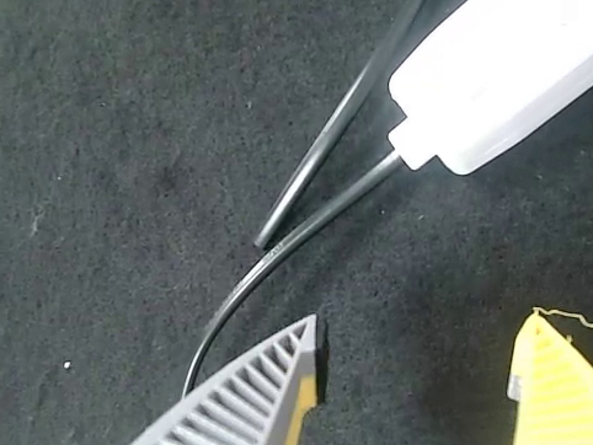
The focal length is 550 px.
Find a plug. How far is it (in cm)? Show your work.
Location: (543, 32)
Edges: (459, 8), (545, 120)
Size in pixels = √((545 − 459)² + (120 − 8)²) = 141 px
Actual size ≈ 3.3 cm
Distance = focal length × actual size / size in pixels = 550 × 3.3 / 141 = 12.9 cm
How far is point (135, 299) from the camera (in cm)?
17.7
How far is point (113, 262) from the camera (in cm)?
18.3
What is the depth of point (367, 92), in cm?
15.5
